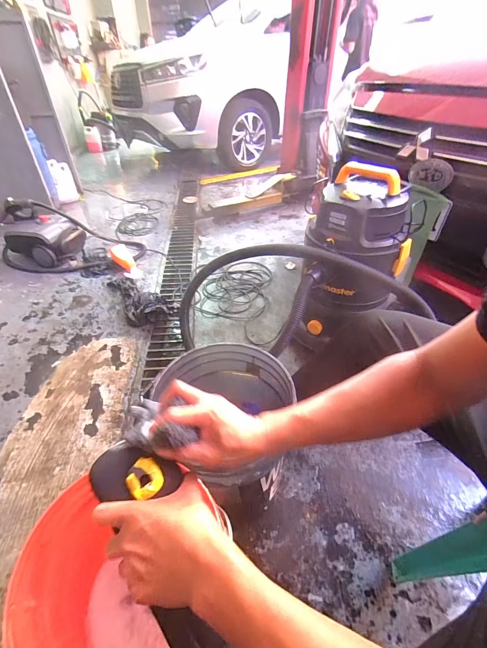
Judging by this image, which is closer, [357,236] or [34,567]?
[34,567]

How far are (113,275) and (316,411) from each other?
1.660 meters

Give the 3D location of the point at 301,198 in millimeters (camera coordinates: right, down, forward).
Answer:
(480, -1056, 2553)

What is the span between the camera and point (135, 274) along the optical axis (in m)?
1.765

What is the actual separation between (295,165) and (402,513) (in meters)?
2.600

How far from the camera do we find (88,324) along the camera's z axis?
1.441 metres

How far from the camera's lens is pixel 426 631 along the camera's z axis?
2.106 feet

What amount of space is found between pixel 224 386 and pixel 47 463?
0.600m

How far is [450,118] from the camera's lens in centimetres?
145.3

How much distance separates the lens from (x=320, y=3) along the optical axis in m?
1.549

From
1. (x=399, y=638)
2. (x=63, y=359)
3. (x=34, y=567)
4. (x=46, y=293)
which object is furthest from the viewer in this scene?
(x=46, y=293)

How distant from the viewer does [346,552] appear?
0.746 metres

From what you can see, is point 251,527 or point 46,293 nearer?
point 251,527

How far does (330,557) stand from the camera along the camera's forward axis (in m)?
0.739

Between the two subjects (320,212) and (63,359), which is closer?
(320,212)

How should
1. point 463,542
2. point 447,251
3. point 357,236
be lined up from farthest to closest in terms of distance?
1. point 447,251
2. point 357,236
3. point 463,542

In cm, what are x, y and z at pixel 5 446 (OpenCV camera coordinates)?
(-75.8, 38.9, 95.1)

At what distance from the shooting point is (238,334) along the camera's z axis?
4.573ft

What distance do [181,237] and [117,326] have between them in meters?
1.047

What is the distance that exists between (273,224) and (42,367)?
183.8cm

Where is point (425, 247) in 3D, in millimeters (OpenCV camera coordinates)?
(663, -281, 1119)

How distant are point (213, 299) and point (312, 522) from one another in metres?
1.086

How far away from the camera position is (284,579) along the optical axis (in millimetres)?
704
